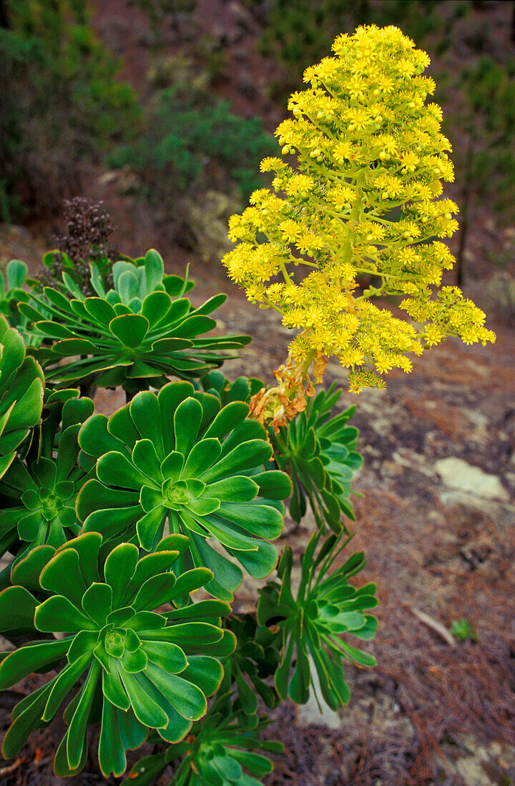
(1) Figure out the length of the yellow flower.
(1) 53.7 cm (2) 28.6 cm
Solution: (2) 28.6 cm
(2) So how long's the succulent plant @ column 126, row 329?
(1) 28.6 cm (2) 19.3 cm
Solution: (2) 19.3 cm
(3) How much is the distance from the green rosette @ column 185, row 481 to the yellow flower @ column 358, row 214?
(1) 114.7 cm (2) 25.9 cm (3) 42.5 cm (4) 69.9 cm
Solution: (2) 25.9 cm
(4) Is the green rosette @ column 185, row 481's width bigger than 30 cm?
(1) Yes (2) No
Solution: (2) No
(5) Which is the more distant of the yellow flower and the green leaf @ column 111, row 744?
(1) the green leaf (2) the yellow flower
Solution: (2) the yellow flower
